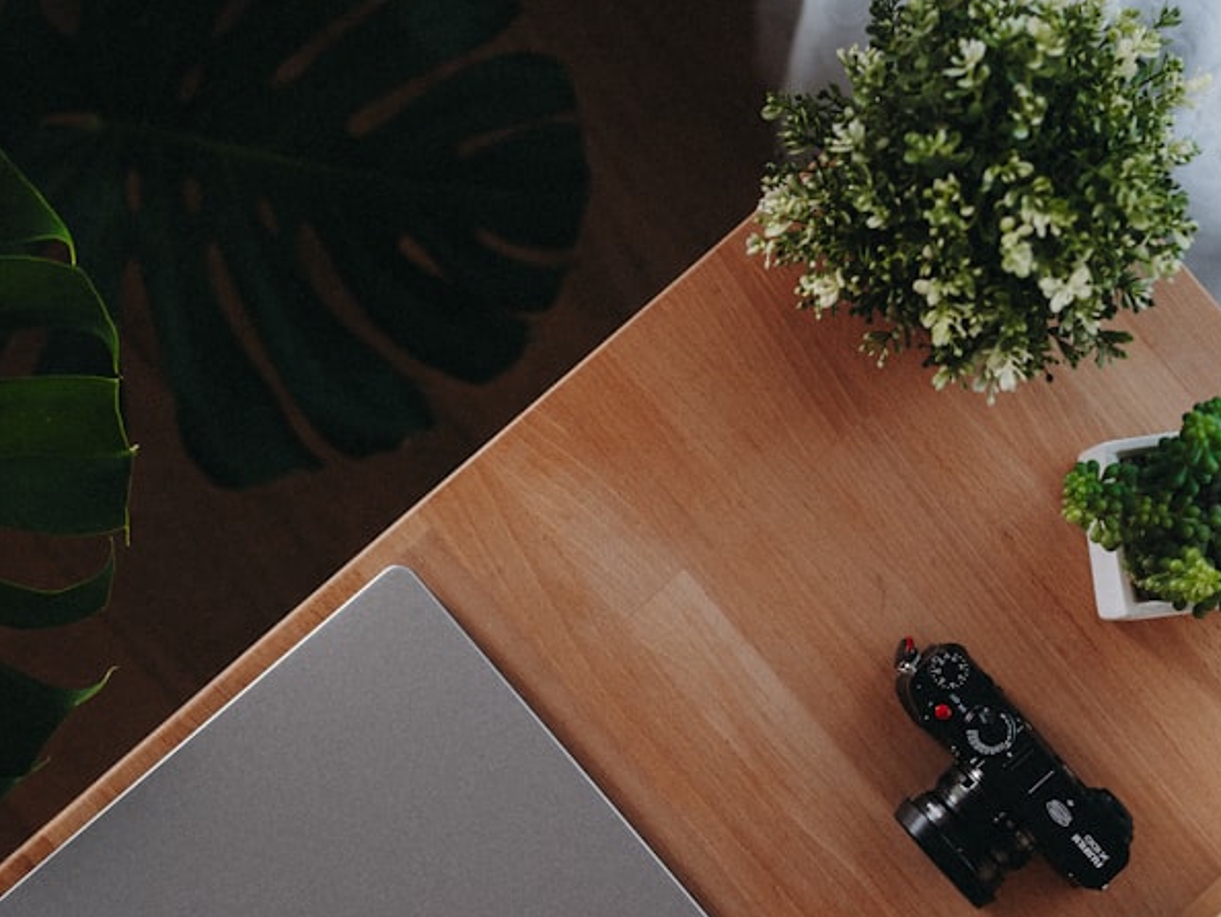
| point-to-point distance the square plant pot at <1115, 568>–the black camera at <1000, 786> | 4.1 inches |
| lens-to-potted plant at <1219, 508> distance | 29.6 inches |
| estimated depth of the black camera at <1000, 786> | 31.2 inches |
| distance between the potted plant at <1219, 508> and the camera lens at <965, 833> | 6.6 inches |
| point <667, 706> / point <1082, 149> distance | 11.1 inches |
